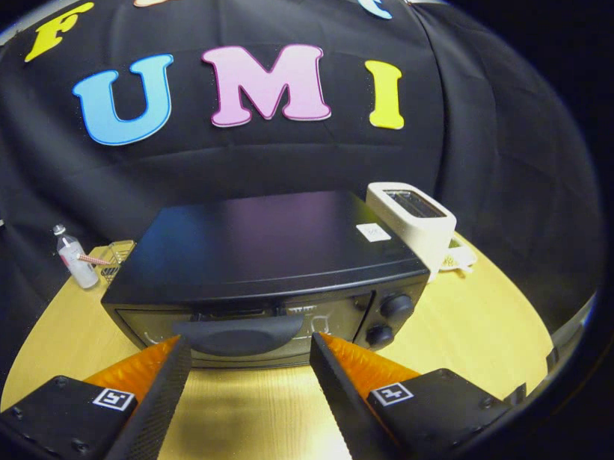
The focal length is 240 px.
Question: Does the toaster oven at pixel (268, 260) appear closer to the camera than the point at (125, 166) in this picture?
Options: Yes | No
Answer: Yes

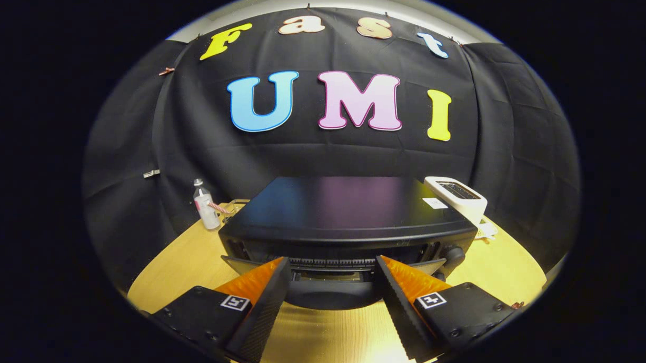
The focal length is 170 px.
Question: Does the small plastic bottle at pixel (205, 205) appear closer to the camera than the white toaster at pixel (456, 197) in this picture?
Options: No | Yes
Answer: No

